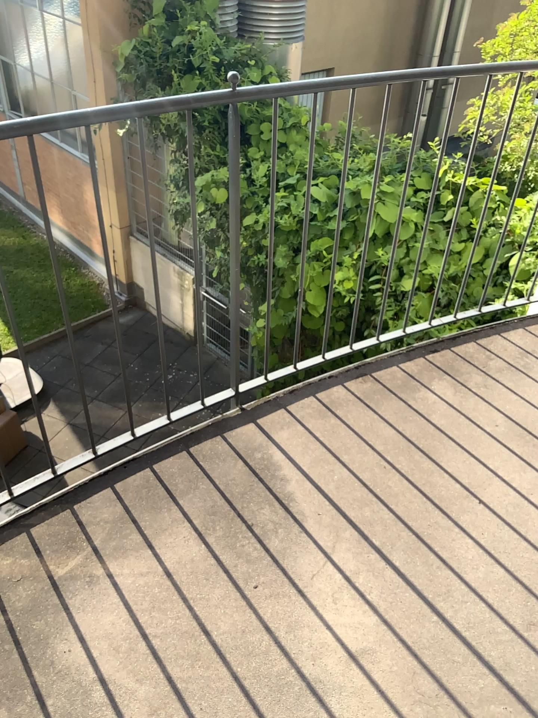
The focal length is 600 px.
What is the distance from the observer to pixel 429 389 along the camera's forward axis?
86.6 inches

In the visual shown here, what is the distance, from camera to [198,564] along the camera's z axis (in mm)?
1590

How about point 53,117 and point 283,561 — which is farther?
point 283,561

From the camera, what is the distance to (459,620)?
4.95 feet

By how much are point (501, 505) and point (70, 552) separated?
4.09ft

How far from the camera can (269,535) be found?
65.9 inches

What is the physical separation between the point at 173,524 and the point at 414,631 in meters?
0.69

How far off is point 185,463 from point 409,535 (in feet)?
2.30

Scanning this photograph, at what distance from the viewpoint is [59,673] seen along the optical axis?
4.44 ft

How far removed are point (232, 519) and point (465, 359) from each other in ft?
3.82

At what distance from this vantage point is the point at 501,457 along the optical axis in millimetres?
1953

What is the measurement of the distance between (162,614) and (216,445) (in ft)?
1.91

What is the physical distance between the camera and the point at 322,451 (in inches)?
76.3

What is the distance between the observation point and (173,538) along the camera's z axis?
5.40 feet

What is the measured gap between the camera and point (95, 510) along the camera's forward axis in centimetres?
171

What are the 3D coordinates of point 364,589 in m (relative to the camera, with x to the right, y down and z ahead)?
(0.25, 0.60, 1.56)

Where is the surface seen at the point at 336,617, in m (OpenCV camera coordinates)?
(0.16, 0.65, 1.50)

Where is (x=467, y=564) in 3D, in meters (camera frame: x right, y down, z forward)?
(0.54, 0.56, 1.64)

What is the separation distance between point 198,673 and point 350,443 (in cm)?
86
